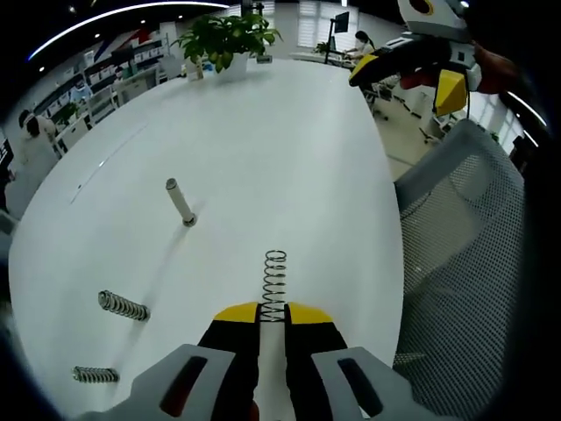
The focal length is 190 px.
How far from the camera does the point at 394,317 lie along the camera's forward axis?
132mm

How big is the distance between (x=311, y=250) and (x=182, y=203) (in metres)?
0.133

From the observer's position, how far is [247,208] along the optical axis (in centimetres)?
20.2

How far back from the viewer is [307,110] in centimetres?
37.7

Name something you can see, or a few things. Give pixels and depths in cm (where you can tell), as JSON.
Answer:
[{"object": "small coil spring", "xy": [273, 277], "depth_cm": 15.8}, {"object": "bare metal pin", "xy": [180, 200], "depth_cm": 15.9}, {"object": "mesh chair", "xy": [456, 254]}]

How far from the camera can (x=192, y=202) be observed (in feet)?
0.673

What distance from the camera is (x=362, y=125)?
351 mm

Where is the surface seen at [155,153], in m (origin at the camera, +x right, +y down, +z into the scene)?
(-0.219, -0.119, 0.271)

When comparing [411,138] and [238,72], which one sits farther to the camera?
[411,138]

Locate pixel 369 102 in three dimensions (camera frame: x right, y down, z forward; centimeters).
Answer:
(166.4, -208.8, 251.3)

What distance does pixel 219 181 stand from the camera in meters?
0.226

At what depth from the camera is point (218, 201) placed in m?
0.206

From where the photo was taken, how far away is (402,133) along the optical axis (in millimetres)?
2154

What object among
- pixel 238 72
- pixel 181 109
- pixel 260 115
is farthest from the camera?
pixel 238 72

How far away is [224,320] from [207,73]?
1221 millimetres

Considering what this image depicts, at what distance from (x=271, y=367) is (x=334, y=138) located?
1.121 feet

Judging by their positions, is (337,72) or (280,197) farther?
(337,72)

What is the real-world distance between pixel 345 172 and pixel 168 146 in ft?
1.010
